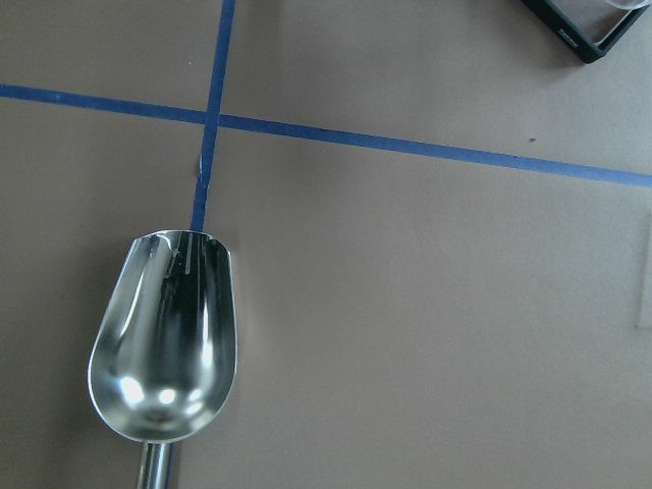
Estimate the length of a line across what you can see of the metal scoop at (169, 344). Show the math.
Actual size ≈ 14.9 cm
Opposite edges: (137, 440), (206, 234)
Size in the image = √((206 − 137)² + (440 − 234)²) = 217 px
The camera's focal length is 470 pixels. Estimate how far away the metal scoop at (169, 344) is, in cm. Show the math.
Distance from the camera = focal length × actual size / size in the image = 470 × 14.9 / 217 = 32.3 cm
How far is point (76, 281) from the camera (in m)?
0.356
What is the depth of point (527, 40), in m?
0.391
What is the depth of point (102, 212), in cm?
36.0
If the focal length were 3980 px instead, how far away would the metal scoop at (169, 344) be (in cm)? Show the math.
Distance from the camera = focal length × actual size / size in the image = 3980 × 14.9 / 217 = 273.3 cm
